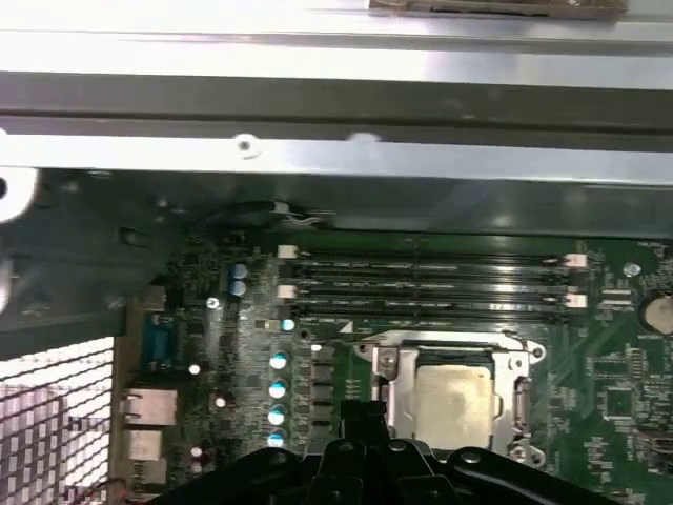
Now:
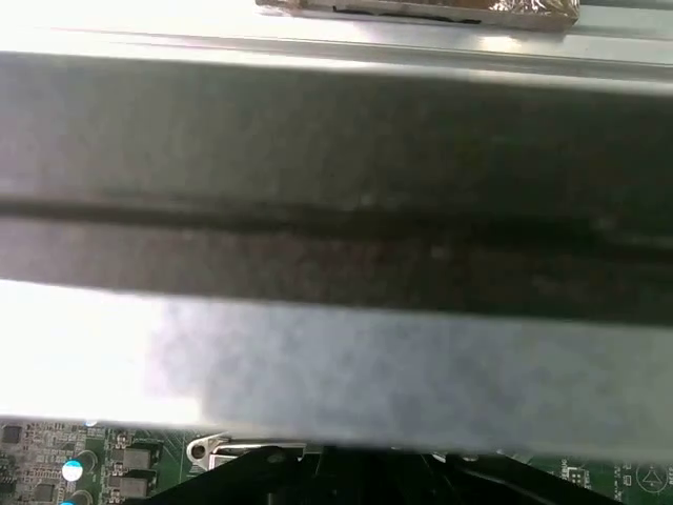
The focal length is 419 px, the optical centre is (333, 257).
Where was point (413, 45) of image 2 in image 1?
[495, 36]
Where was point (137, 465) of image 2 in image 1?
[319, 356]
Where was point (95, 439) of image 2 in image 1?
[285, 342]
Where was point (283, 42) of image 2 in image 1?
[391, 37]
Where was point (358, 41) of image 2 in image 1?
[450, 35]
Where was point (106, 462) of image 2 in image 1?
[296, 358]
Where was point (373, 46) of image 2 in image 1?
[463, 38]
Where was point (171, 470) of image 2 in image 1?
[344, 363]
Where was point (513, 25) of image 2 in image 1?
[575, 17]
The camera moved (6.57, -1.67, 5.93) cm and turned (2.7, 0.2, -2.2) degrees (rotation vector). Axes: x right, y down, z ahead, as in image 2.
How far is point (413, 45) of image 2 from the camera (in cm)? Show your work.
Match in image 1: (495, 36)
Lens distortion: small
With the camera's turn undone = (495, 36) rotated by (-2.7, -0.2, 2.2) degrees = (497, 67)
Parallax in x = 497 - 413 = 84 px
Pixels from centre = 497 - 333 = 164 px
Depth = (focal length * move right - pixels from centre * move ahead) / parallax = (419 * 6.57 - 164 * 5.93) / 84 = (2752.83 - 972.52) / 84 = 1780.31 / 84 = 21.2 cm
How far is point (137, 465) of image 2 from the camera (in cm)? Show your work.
Match in image 1: (319, 356)
Lens distortion: small
With the camera's turn undone = (319, 356) rotated by (-2.7, -0.2, 2.2) degrees = (313, 376)
Parallax in x = 313 - 137 = 176 px
Pixels from centre = 313 - 333 = -20 px
Depth = (focal length * move right - pixels from centre * move ahead) / parallax = (419 * 6.57 - (-20) * 5.93) / 176 = (2752.83 - (-118.6)) / 176 = 2871.43 / 176 = 16.3 cm
